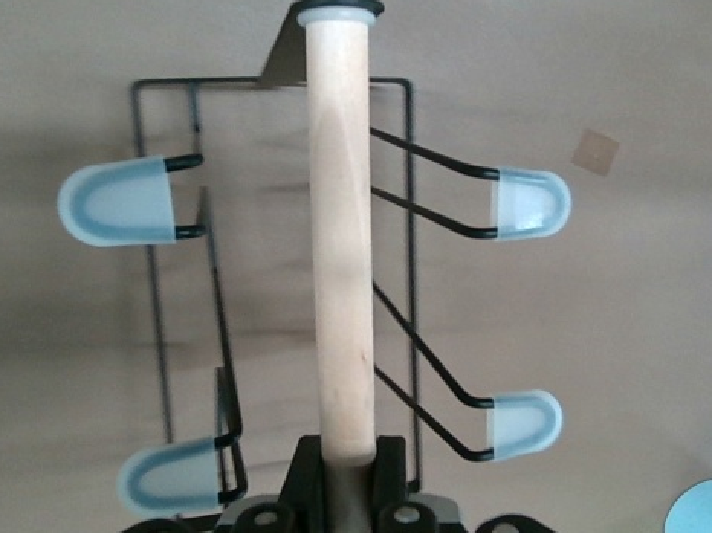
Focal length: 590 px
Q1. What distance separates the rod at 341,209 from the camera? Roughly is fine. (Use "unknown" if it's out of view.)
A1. Around 13 cm.

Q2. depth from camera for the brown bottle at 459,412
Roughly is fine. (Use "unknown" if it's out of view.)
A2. unknown

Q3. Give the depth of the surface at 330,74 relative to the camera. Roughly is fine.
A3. Approximately 12 cm.

